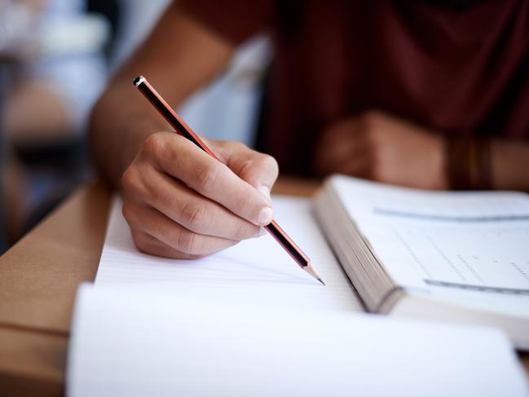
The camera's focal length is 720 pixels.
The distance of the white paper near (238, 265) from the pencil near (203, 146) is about 8cm.
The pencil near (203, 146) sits 44cm from the camera.
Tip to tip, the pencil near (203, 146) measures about 17cm.
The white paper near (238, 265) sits 45cm from the camera.
